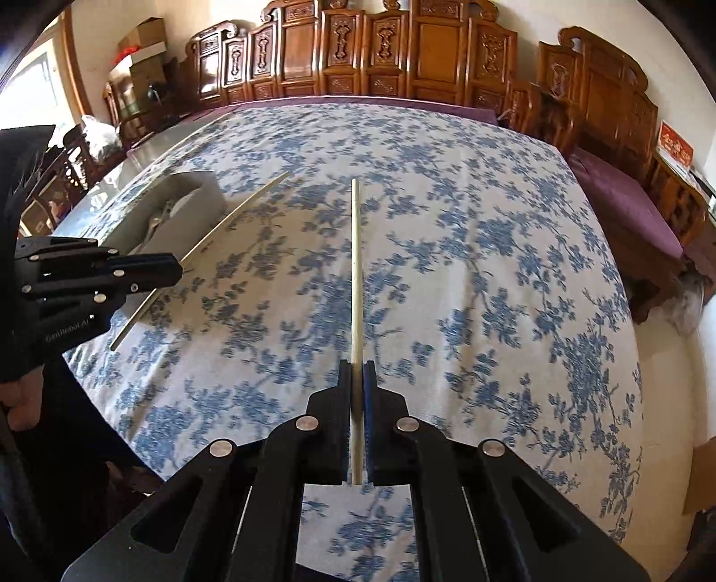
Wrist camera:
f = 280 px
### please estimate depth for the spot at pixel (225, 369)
around 20.1 centimetres

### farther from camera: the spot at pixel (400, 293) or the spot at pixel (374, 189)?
the spot at pixel (374, 189)

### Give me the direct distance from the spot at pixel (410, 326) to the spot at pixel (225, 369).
around 15.4 centimetres

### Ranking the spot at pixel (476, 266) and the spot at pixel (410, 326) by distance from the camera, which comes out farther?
the spot at pixel (476, 266)

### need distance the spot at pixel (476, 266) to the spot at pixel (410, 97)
around 117.9 centimetres

